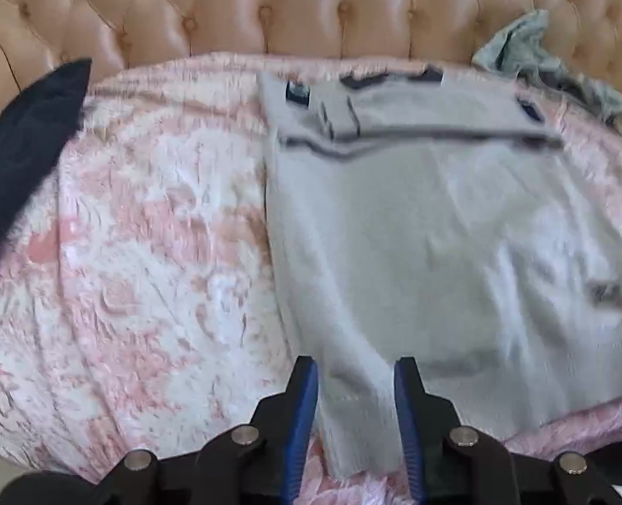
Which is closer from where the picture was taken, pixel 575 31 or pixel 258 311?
pixel 258 311

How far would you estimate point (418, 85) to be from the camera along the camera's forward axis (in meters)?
0.382

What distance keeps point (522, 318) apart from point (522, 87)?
44.9 centimetres

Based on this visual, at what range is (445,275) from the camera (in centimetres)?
24.9

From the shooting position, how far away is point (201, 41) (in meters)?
0.536

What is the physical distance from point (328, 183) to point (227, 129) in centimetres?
12.6

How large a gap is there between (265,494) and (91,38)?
0.728 m

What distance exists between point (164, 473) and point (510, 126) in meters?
0.405

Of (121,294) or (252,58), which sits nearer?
(121,294)

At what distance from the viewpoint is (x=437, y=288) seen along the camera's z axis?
0.243 meters

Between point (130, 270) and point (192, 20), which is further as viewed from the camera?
point (192, 20)

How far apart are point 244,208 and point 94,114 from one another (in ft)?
1.003

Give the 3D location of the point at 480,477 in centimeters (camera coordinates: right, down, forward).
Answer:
(3.3, 4.4, 5.6)

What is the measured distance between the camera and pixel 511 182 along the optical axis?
30.5 centimetres

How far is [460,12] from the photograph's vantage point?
1.684 feet

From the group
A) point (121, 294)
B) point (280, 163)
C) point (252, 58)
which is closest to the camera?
point (121, 294)

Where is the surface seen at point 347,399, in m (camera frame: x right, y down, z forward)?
(0.020, 0.085, 0.199)

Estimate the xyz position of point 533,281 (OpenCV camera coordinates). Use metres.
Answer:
(0.171, 0.020, 0.243)

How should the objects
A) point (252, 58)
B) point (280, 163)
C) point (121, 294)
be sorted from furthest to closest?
point (252, 58)
point (280, 163)
point (121, 294)

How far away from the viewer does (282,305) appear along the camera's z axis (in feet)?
0.756

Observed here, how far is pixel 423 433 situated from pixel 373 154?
0.929 feet

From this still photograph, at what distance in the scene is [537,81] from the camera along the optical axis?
0.491 meters

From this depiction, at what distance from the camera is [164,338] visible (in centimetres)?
19.9
